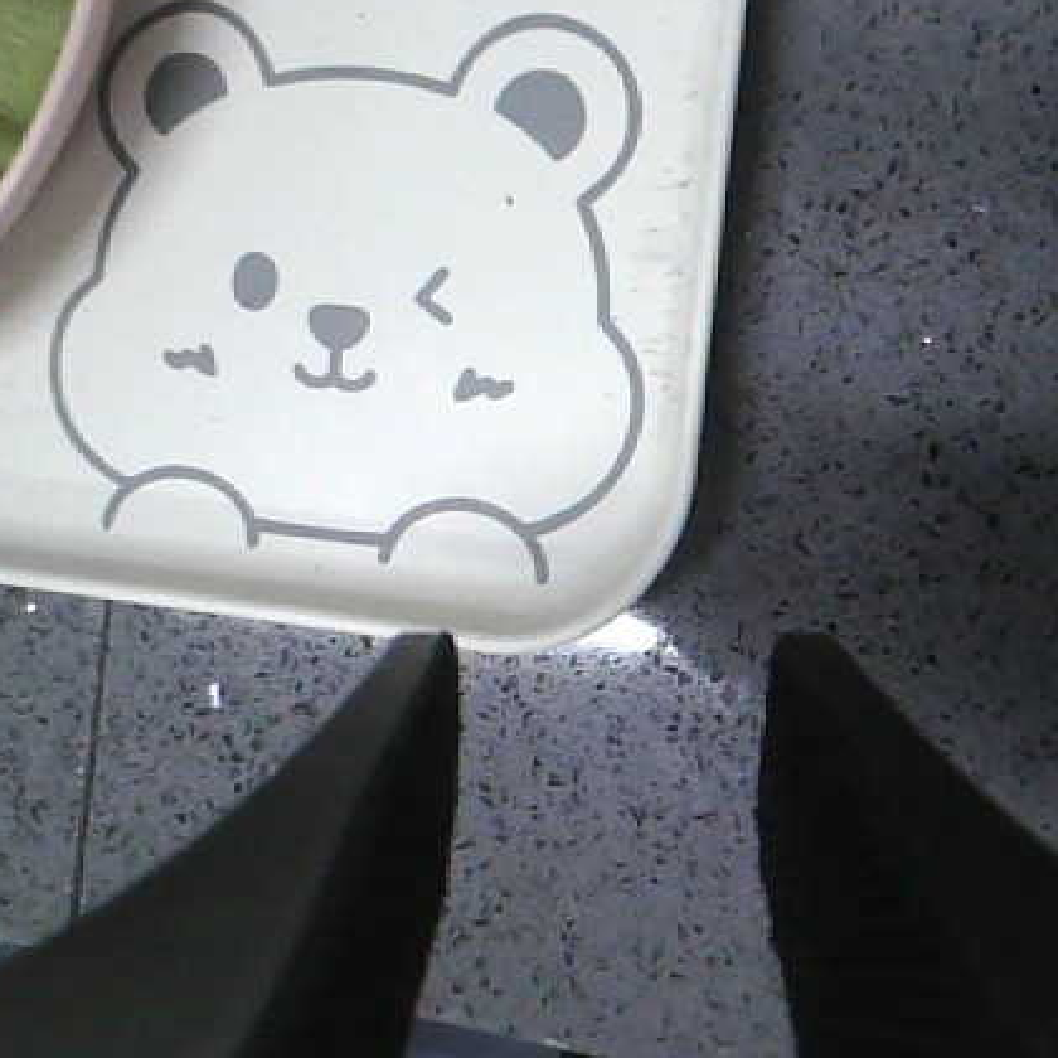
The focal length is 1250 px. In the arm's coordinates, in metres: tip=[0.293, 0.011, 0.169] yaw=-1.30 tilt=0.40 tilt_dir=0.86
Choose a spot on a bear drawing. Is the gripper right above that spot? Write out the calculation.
Bear drawing: at (341, 316)
Going straight down, the gripper lands at: (735, 566)
Offset right in the image ≈ -0.072 m
Offset up in the image ≈ 0.042 m
Image right, in the arm's axes = (cos(yaw), sin(yaw)) = (cos(-1.30), sin(-1.30)) = (0.267, -0.964)
Image up, in the arm's axes = (-sin(yaw), cos(yaw)) = (0.964, 0.267)
Move = offset right × image right + offset up × image up = -0.072 × (0.267, -0.964) + 0.042 × (0.964, 0.267) = (0.021, 0.081) m
Target = tip + move = (0.293, 0.011) + (0.021, 0.081) = (0.314, 0.092) m
Distance to move = √(0.021² + 0.081²) = 0.084 m
Lined up (within 0.02 m)? 0.084 ≥ 0.02, so no
